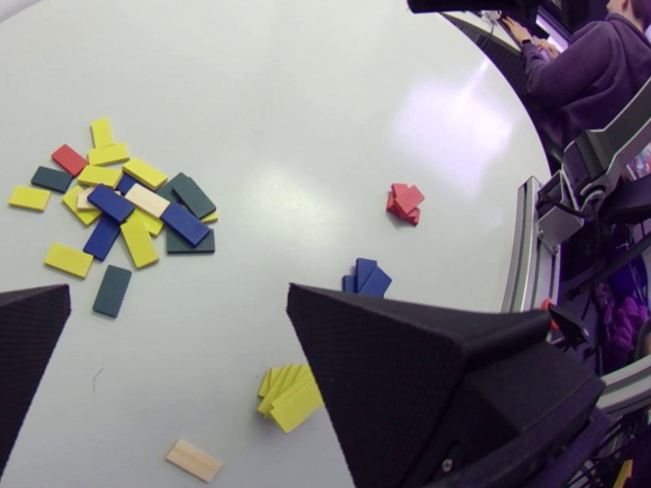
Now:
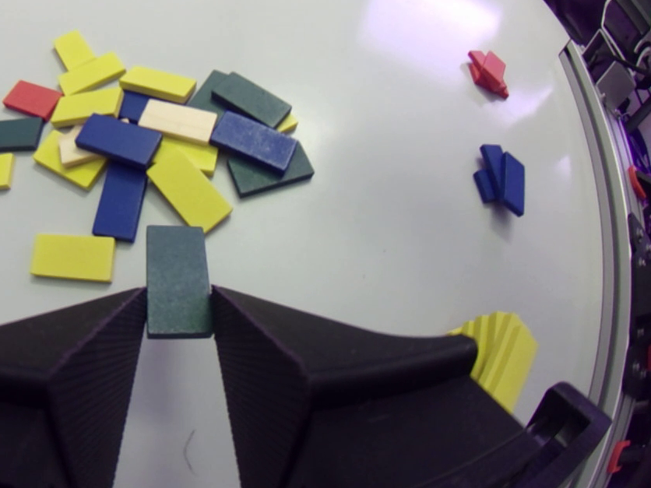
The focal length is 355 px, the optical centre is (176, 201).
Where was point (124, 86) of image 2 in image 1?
[124, 169]
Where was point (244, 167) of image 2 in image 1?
[174, 236]
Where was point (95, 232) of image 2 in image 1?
[84, 250]
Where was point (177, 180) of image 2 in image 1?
[134, 235]
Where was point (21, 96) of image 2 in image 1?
[62, 156]
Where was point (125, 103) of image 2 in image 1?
[122, 181]
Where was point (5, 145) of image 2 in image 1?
[46, 185]
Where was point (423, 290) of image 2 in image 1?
[265, 338]
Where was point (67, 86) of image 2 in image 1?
[91, 159]
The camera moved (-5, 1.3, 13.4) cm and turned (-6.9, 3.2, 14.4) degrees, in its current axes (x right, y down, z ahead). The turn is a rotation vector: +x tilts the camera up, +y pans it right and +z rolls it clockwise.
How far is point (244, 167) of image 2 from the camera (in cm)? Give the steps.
Same point in image 1: (174, 236)
Lens distortion: small
Without the rotation = (174, 236) rotated by (6.9, -3.2, -14.4) degrees = (158, 195)
Disparity in x = 158 - 244 = -86 px
Pixels from centre = 158 - 176 = -18 px
Depth = (focal length * move right - pixels from centre * move ahead) / disparity = (355 * (-5) - (-18) * 13.4) / (-86) = (-1775 - (-241.2)) / (-86) = -1533.8 / (-86) = 17.8 cm
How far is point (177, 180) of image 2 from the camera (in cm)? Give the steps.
Same point in image 1: (134, 235)
Lens distortion: small
Without the rotation = (134, 235) rotated by (6.9, -3.2, -14.4) degrees = (119, 205)
Disparity in x = 119 - 177 = -58 px
Pixels from centre = 119 - 176 = -57 px
Depth = (focal length * move right - pixels from centre * move ahead) / disparity = (355 * (-5) - (-57) * 13.4) / (-58) = (-1775 - (-763.8)) / (-58) = -1011.2 / (-58) = 17.4 cm
